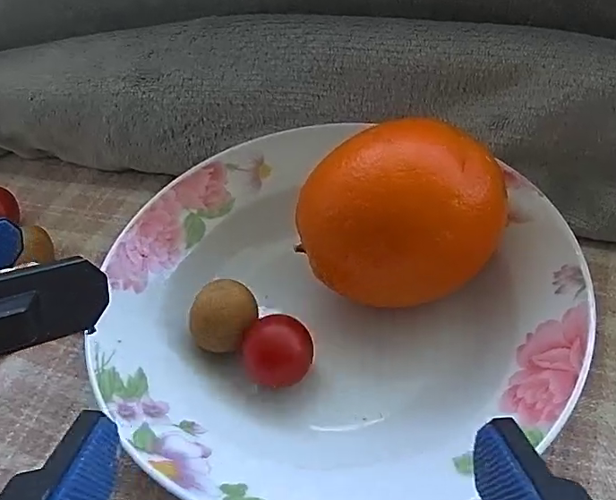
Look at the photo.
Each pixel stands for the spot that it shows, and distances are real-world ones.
Between pixel <412, 343> and pixel <397, 492>, the distance is 0.066 m.
From the viewpoint of this photo, pixel <291, 268> is 0.226 m away.
The distance between the lens and pixel <397, 492> is 0.139 m.
Taking depth into account, pixel <291, 268> and pixel <578, 158> are 0.131 m apart.
Pixel <332, 395> has a depth from the camera of 0.187 m.
The estimated depth of pixel <610, 78> from the camera is 0.194 m.
From the viewpoint of this photo, pixel <578, 158> is 0.213 m away.
